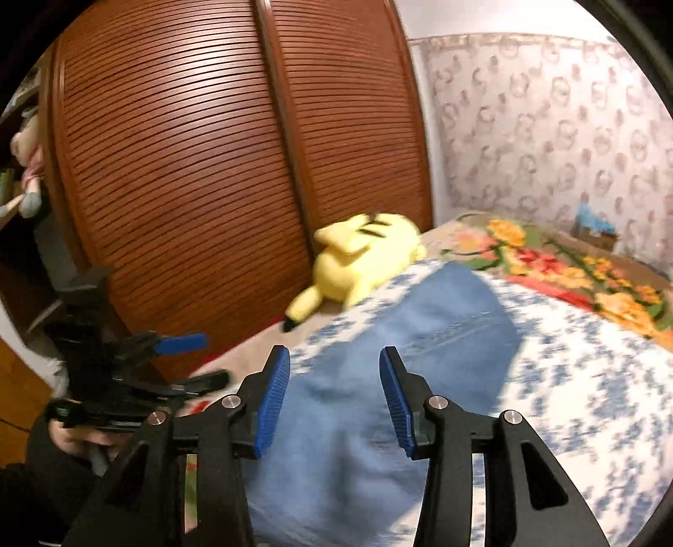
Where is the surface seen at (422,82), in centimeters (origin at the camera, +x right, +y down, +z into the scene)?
(68.2, -159.8, 149.5)

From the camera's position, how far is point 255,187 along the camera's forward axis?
2.153ft

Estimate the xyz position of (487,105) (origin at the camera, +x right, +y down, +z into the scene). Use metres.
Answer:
(1.065, -1.263, 1.257)

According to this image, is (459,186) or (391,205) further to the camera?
(459,186)

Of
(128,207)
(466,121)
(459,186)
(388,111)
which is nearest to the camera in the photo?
(128,207)

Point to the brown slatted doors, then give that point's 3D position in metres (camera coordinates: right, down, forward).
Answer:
[201, 168], at (-0.333, -0.297, 0.544)

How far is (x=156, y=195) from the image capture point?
1.612ft

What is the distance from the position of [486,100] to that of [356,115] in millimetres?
1325

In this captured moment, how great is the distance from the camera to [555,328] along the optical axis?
0.858 ft

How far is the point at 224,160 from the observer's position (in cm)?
57.5

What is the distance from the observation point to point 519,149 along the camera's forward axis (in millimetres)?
1278

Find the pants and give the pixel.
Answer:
(407, 356)

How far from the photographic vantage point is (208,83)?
459 millimetres

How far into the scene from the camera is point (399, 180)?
96.0cm

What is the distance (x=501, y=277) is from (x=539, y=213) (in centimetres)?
116.2

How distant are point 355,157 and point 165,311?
2.427 ft

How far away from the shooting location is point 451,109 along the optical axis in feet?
4.866

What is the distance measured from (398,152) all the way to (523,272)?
66.7 cm

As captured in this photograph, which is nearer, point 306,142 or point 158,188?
point 158,188
